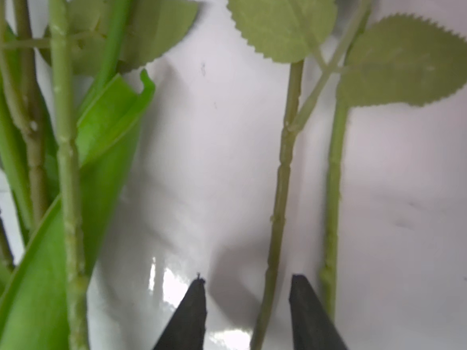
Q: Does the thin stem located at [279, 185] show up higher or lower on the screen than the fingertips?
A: higher
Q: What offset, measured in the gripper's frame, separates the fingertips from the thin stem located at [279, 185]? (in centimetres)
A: 1.2 centimetres right, 3.2 centimetres up and 2.0 centimetres forward
